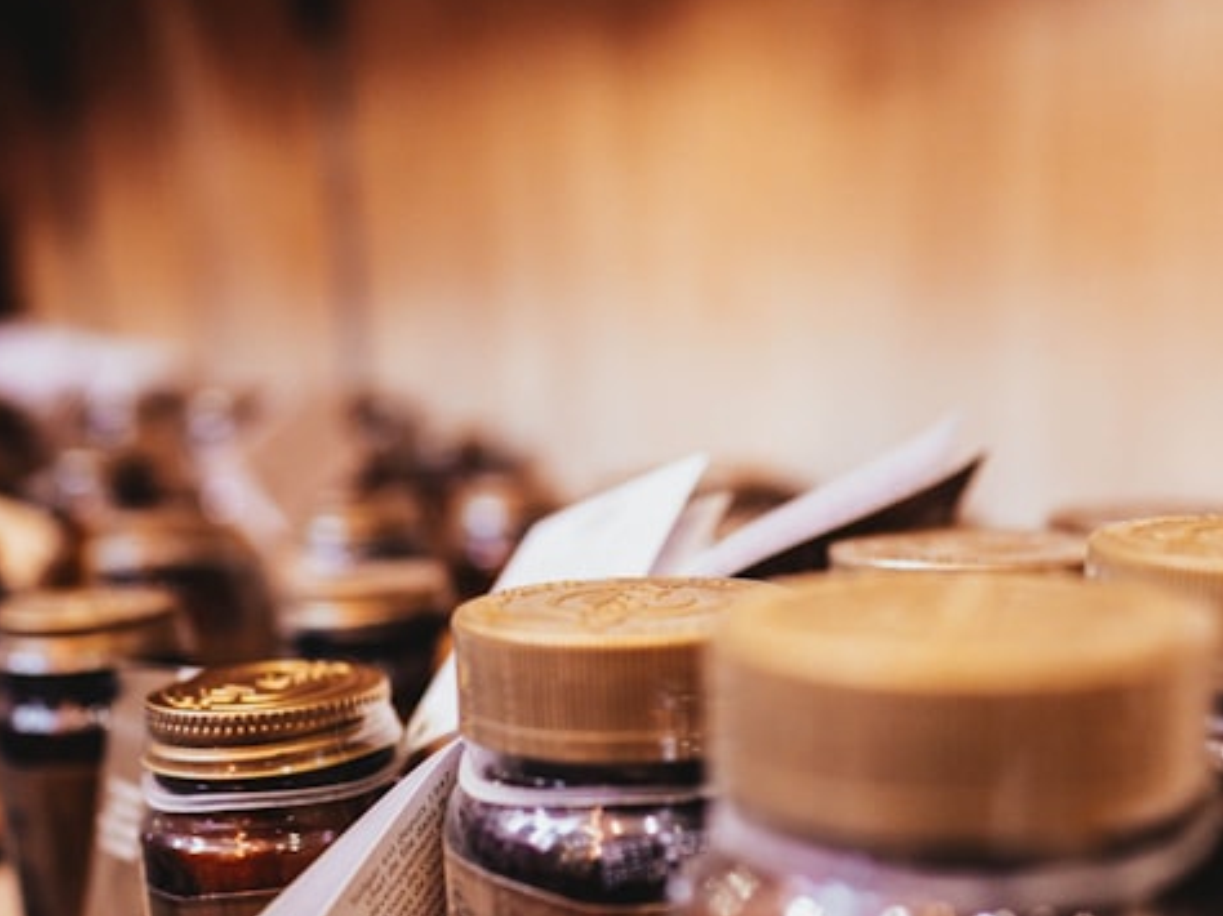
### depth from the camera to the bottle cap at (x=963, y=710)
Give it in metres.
0.193 metres

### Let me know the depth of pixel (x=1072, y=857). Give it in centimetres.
20.2 centimetres

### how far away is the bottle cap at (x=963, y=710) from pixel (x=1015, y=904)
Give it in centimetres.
2.4 centimetres

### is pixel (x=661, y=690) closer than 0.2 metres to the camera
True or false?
false

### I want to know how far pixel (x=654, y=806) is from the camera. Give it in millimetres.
261 millimetres

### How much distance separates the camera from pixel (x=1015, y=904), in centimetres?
20.2 centimetres

